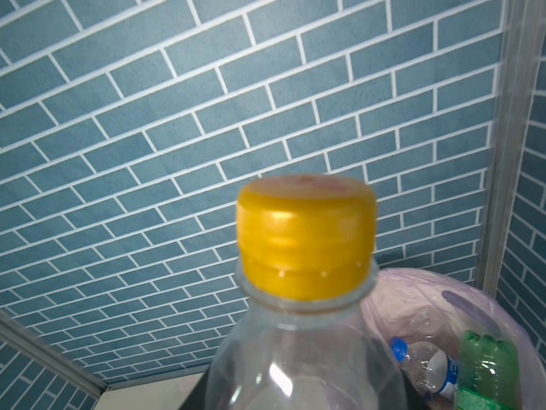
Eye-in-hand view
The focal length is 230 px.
**Question:** Which of the two, the spot at (469, 134) or the spot at (273, 363), is further from the camera?
**Answer:** The spot at (469, 134).

**Question:** For this image, is the camera closer to the spot at (196, 44) or not, when compared with the spot at (96, 170)? (Y/N)
**Answer:** Y.

**Question:** Please report the distance between the lens and the spot at (425, 224).
**Answer:** 459 mm.

